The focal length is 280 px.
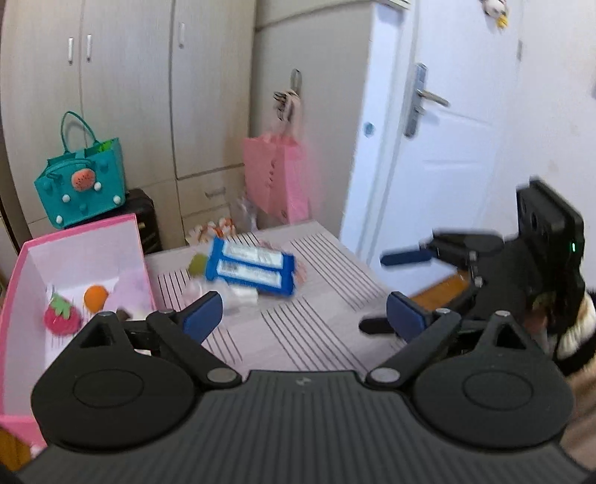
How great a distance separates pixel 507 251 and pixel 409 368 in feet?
0.695

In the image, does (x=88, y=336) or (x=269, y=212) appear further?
(x=269, y=212)

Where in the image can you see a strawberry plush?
(62,317)

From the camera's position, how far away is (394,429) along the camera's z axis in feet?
0.131

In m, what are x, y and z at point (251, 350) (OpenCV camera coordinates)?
(-0.063, 0.151, 0.323)

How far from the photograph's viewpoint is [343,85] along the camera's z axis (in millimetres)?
662

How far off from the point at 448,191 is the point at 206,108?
3.361 feet

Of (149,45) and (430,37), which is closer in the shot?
(430,37)

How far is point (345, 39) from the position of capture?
601 mm

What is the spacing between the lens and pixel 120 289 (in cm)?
32.7

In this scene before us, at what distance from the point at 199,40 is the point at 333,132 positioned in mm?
660

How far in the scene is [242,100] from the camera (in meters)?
1.080

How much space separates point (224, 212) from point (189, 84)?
0.631m

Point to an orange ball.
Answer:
(96, 297)

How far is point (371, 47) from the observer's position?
0.545 meters

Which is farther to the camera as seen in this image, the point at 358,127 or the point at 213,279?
the point at 358,127

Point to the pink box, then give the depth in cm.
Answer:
(80, 257), 32.4 cm

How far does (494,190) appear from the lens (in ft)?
3.841

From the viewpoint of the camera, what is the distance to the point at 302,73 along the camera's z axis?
795 mm

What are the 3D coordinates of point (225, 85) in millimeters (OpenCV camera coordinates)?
(-310, -592, 995)
